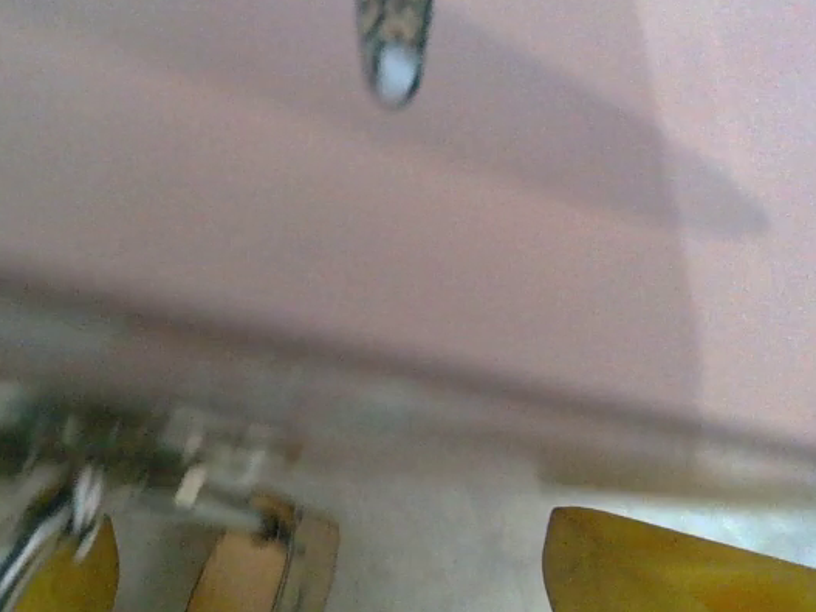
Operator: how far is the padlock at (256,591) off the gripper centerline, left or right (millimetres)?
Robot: Left by 11 millimetres.
